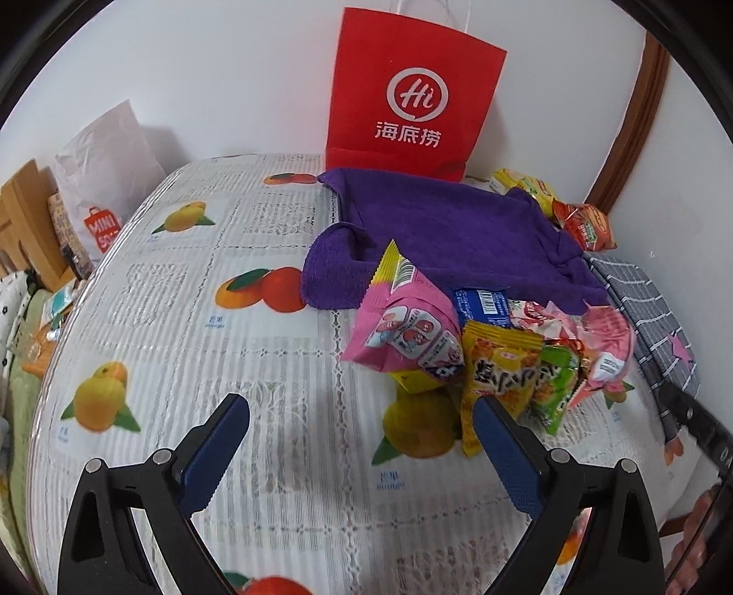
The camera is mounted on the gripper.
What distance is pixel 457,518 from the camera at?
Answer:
134 millimetres
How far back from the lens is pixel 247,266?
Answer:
245 millimetres
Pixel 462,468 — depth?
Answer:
156 millimetres
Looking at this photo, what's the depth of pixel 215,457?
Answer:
77 millimetres
